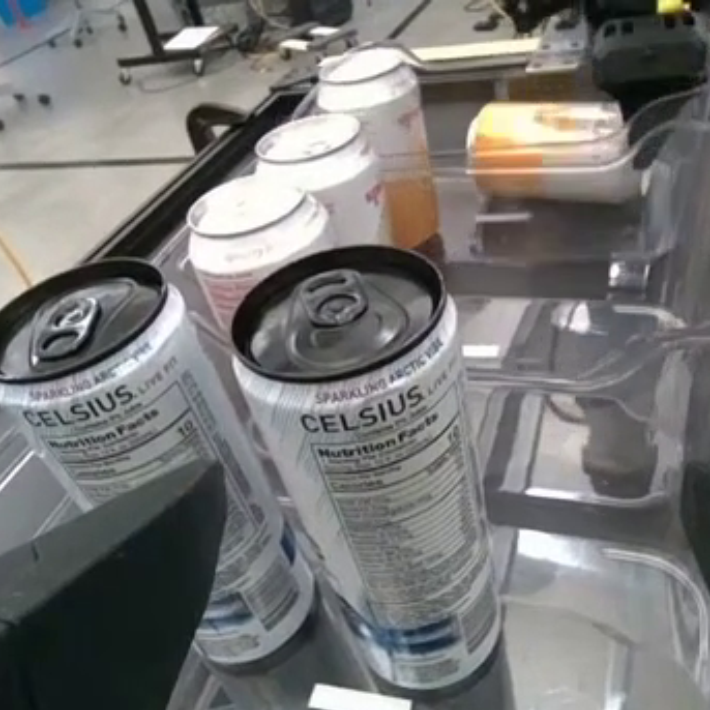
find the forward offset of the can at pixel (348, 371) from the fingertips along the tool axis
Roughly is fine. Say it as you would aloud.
Four centimetres.
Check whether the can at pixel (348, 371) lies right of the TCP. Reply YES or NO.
NO.
